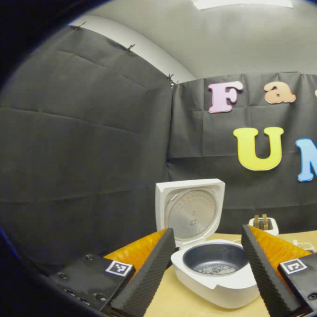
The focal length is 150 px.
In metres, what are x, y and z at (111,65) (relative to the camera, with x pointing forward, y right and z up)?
(0.845, -0.407, 0.728)

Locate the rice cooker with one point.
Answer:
(214,274)

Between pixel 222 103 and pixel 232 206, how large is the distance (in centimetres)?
93.6

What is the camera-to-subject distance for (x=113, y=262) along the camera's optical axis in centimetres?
7.6

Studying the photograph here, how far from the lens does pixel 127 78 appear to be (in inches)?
38.58

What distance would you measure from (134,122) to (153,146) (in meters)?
0.271

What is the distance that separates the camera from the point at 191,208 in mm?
482

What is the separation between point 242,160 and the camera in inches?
35.04

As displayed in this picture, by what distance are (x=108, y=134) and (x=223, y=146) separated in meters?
0.782

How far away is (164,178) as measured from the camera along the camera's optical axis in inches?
48.16

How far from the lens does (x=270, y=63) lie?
5.568ft

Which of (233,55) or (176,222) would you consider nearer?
(176,222)

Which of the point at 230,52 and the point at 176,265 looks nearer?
the point at 176,265

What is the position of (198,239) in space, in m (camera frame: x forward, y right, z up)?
(0.498, 0.132, -0.363)

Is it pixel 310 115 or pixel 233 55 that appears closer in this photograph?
pixel 310 115

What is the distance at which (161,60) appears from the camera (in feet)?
7.699

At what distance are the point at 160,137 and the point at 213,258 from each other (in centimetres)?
104.4

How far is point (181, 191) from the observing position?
0.448 meters
